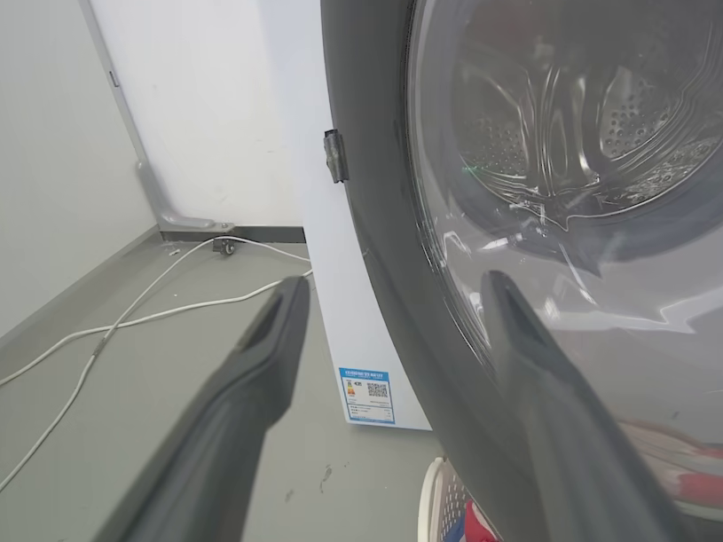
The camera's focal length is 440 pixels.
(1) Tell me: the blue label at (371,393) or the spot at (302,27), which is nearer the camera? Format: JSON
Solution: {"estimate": "spot at (302,27)"}
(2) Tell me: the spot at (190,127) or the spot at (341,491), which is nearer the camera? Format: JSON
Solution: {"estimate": "spot at (341,491)"}
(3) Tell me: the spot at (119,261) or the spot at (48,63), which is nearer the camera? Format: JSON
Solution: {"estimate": "spot at (48,63)"}
